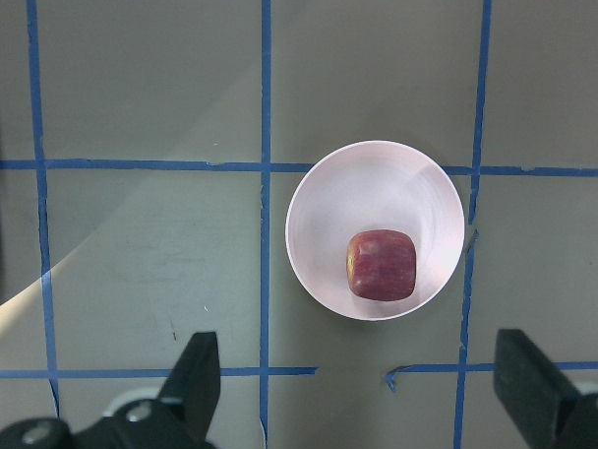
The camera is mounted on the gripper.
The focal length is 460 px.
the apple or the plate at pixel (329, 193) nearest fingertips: The apple
